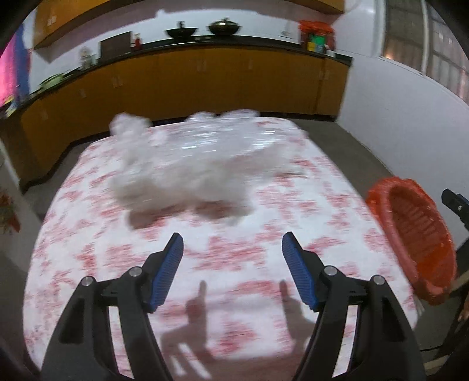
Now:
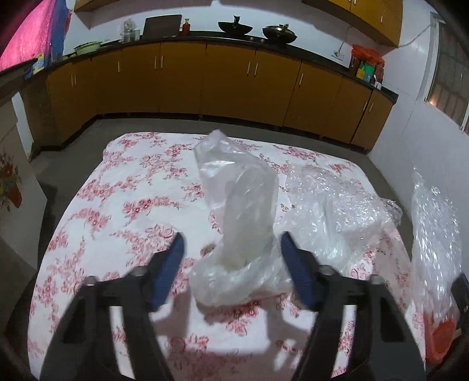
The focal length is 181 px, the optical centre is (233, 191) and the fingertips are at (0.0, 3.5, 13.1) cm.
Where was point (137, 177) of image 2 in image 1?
[104, 179]
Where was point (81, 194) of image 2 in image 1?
[56, 203]
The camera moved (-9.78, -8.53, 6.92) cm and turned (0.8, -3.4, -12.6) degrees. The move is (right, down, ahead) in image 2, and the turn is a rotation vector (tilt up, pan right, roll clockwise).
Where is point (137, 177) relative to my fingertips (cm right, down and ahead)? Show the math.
Same point in image 1: (104, 179)
Lens distortion: too large to triangulate
Depth ~ 23.4 cm
Right of the camera ~ -14.0 cm
Down from the camera ~ -2.1 cm
From the fingertips = (right, down, depth) - fingertips = (-14.0, -2.1, 23.4) - (0.0, 3.5, 13.1) = (-14.0, -5.6, 10.3) cm
Between the fingers? no
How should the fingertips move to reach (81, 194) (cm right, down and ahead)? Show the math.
Same point in image 1: (56, 203)
Lens distortion: too large to triangulate
Depth ~ 19.4 cm
Right of the camera ~ -22.2 cm
Down from the camera ~ 0.3 cm
From the fingertips = (right, down, depth) - fingertips = (-22.2, 0.3, 19.4) - (0.0, 3.5, 13.1) = (-22.2, -3.2, 6.3) cm
Between the fingers? no
